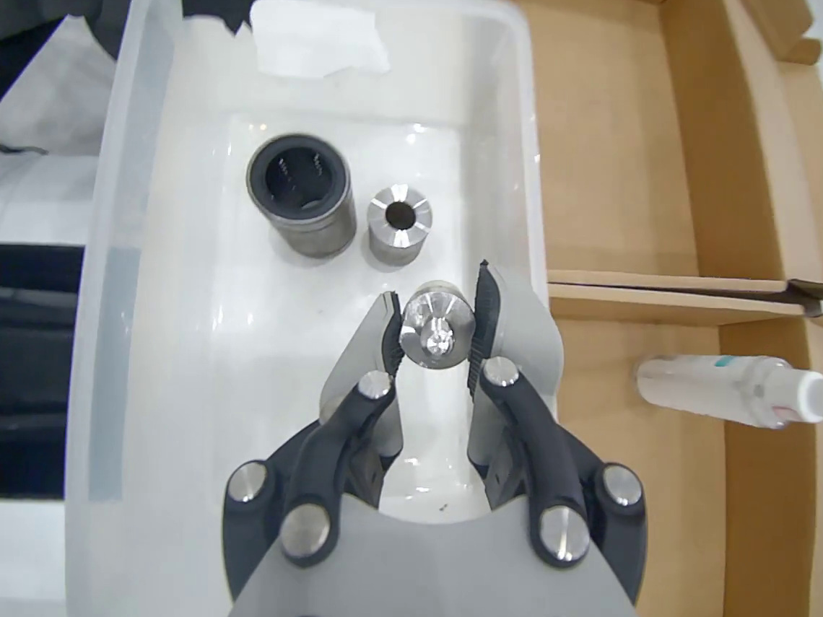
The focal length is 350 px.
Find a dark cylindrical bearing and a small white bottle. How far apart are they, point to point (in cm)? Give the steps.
Dark cylindrical bearing: pixel (297, 177), depth: about 20.6 cm
Small white bottle: pixel (759, 391), depth: about 17.9 cm
Gap in the image plane: about 29.0 cm
Depth gap = 20.6 - 17.9 = 2.7 cm
Total distance = sqrt(gap in the image plane^2 + depth gap^2) = sqrt(29.0^2 + 2.7^2) = 29.1 cm
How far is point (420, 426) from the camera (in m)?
0.241
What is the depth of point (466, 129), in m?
0.271
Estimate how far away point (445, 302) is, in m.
0.113
